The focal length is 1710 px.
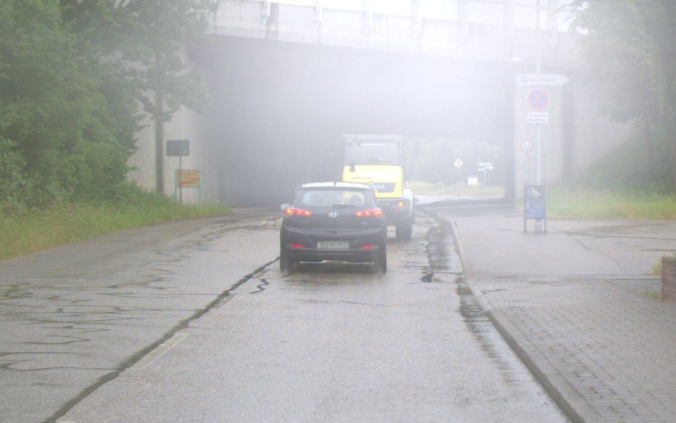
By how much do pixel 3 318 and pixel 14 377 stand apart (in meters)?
4.97

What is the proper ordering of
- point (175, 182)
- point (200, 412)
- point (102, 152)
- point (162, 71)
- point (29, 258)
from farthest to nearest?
point (175, 182)
point (162, 71)
point (102, 152)
point (29, 258)
point (200, 412)

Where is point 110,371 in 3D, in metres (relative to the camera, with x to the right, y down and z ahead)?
(-1.72, 1.21, 12.98)

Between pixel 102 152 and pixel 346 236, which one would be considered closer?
pixel 346 236

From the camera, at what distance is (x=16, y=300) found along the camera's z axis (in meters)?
19.8

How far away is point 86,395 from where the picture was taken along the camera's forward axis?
37.6ft

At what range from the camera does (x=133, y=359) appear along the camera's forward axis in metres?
13.8

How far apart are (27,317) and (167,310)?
158cm

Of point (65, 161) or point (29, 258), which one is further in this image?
point (65, 161)

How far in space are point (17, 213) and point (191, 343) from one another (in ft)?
56.4

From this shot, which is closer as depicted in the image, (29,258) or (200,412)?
(200,412)

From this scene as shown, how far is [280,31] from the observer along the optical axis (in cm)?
7281

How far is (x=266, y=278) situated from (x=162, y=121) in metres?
33.4

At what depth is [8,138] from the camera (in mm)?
39115

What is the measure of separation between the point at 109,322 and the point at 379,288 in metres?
6.36

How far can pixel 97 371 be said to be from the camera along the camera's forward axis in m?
12.8

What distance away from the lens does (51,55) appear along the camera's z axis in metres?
40.0

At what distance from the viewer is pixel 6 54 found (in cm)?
3671

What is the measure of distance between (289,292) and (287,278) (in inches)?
128

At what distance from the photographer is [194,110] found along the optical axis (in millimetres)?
71839

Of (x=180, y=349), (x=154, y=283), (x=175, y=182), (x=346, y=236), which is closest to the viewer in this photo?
(x=180, y=349)

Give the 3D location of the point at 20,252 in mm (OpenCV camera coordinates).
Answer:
(-5741, 743, 30883)

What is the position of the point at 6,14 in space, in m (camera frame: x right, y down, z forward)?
(-7.33, -4.31, 37.71)
